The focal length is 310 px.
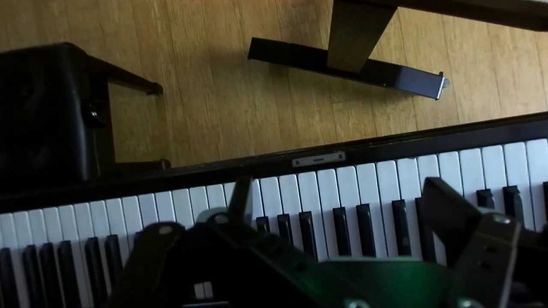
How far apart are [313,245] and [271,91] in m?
0.828

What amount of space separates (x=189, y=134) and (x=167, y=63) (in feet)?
0.935

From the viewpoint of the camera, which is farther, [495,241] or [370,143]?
[370,143]

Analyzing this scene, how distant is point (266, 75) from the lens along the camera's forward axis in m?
1.138

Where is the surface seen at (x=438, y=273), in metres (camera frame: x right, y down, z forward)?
(0.047, 0.034, 0.091)

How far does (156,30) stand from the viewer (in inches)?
47.21

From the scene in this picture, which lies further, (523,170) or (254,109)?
(254,109)

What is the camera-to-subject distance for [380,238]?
0.376 metres

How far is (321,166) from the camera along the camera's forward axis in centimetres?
39.9

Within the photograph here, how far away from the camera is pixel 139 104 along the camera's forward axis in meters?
1.201

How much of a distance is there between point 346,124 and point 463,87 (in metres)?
0.402

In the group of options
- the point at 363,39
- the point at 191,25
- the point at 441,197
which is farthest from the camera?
the point at 191,25

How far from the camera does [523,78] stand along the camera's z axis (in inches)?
40.51

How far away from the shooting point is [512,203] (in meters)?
0.353

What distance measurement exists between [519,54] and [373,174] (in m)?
1.009

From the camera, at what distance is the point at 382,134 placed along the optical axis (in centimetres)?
108.9

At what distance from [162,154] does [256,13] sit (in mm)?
627

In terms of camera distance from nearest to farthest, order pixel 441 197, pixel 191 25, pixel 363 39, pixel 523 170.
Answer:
pixel 441 197, pixel 523 170, pixel 363 39, pixel 191 25

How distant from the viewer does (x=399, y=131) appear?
3.549 ft

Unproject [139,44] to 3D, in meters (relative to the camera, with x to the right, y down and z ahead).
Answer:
(-0.523, -0.424, 1.208)

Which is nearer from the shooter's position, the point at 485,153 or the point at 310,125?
the point at 485,153

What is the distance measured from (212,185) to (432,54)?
974 millimetres

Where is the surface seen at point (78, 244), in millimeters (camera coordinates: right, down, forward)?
(-266, 121, 425)
